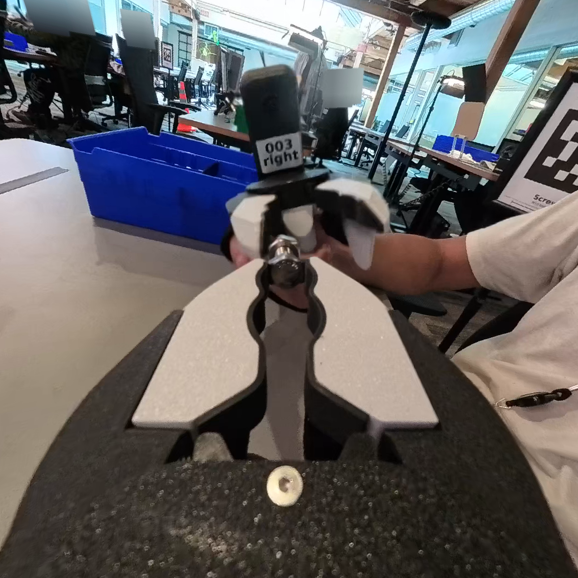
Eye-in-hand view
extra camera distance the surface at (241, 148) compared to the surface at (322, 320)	63 inches
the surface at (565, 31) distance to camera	143 inches
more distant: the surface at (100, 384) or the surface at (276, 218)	the surface at (276, 218)
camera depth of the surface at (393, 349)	3 inches
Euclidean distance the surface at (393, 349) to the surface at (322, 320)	1 inch
